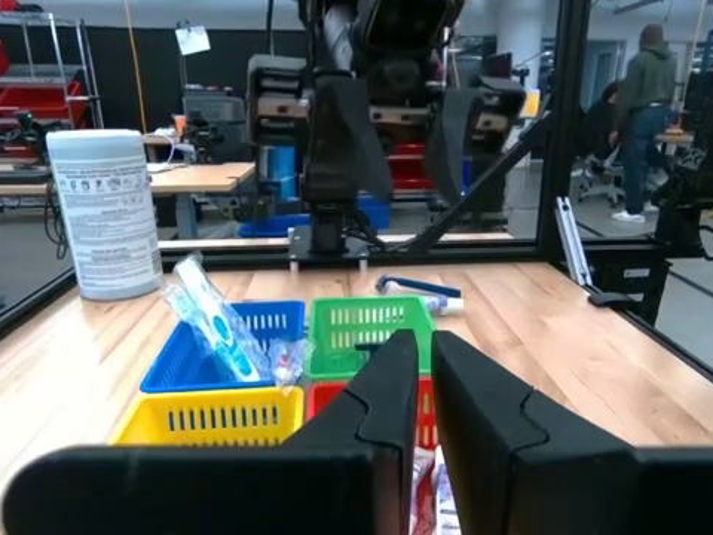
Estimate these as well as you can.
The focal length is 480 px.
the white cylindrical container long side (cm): 21
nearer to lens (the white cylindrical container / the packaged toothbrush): packaged toothbrush
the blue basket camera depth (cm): 38
